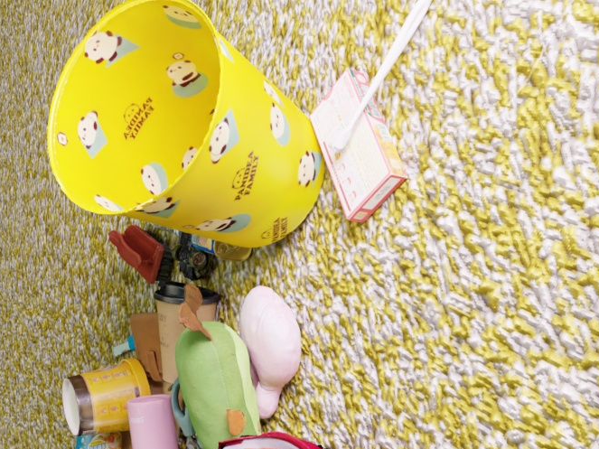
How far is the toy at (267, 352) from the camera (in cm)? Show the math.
Edge pixels: (249, 291), (277, 407)
Physical size across the line of sight ~ 14.6 cm
Size in pixels = sqrt((277 - 249)**2 + (407 - 291)**2) = 119 px
Focal length ~ 830 px
Distance = focal length * physical size / size in pixels = 830 * 14.6 / 119 = 101.8 cm
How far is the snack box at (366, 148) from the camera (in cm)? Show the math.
Edge pixels: (332, 86), (379, 206)
Physical size across the line of sight ~ 14.1 cm
Size in pixels = sqrt((379 - 332)**2 + (206 - 86)**2) = 129 px
Distance = focal length * physical size / size in pixels = 830 * 14.1 / 129 = 90.7 cm
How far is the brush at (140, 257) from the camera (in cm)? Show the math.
Edge pixels: (114, 230), (169, 280)
Physical size across the line of sight ~ 12.0 cm
Size in pixels = sqrt((169 - 114)**2 + (280 - 230)**2) = 74 px
Distance = focal length * physical size / size in pixels = 830 * 12.0 / 74 = 134.6 cm
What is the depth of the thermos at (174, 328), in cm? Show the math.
Edge pixels: (161, 285), (169, 384)
Physical size across the line of sight ~ 14.0 cm
Size in pixels = sqrt((169 - 161)**2 + (384 - 285)**2) = 99 px
Distance = focal length * physical size / size in pixels = 830 * 14.0 / 99 = 117.4 cm
